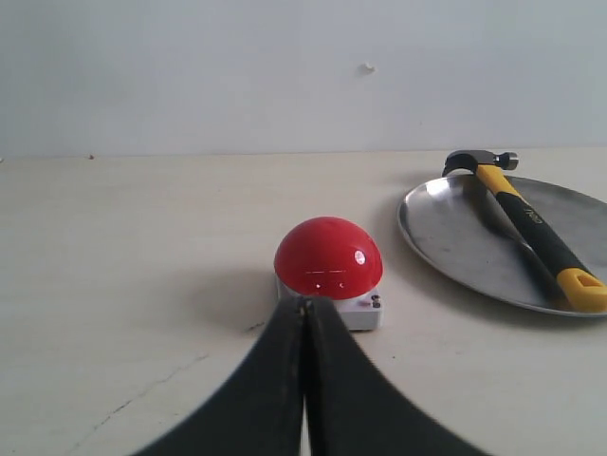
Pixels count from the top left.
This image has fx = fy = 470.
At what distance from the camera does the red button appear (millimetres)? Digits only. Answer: 345
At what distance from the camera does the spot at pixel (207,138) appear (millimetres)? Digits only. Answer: 669
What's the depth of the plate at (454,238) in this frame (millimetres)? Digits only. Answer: 494
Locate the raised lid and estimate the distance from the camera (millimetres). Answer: Not in frame.
